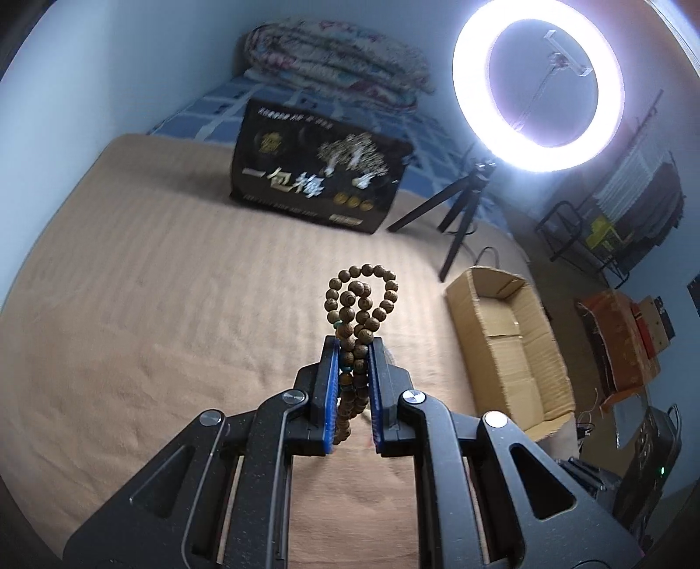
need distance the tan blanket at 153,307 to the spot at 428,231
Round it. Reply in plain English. 0.46 metres or so.
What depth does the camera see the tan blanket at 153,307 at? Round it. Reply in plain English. Roughly 0.23 metres from the viewpoint.
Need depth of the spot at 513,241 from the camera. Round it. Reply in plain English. Estimated at 0.64 metres.
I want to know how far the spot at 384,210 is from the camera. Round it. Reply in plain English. Around 0.39 metres.
